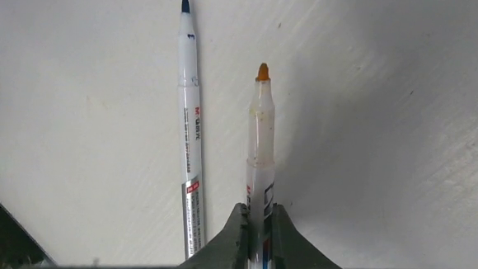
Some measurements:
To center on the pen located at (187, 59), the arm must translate left.
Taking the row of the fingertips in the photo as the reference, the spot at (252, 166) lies above it.
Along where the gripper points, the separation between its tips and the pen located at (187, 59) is 0.04 m.
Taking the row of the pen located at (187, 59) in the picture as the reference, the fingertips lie below it.
